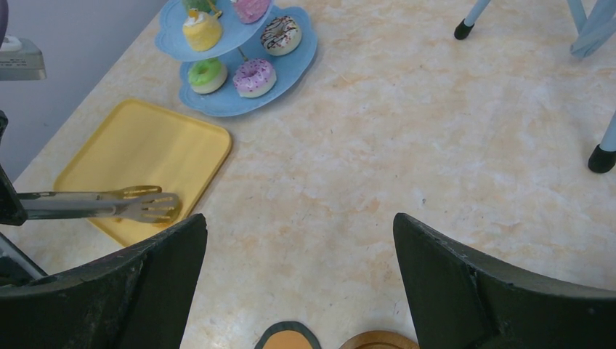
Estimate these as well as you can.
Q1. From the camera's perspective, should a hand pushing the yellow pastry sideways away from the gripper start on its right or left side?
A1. Right.

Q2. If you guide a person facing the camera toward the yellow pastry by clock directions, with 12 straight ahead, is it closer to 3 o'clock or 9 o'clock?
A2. 3 o'clock.

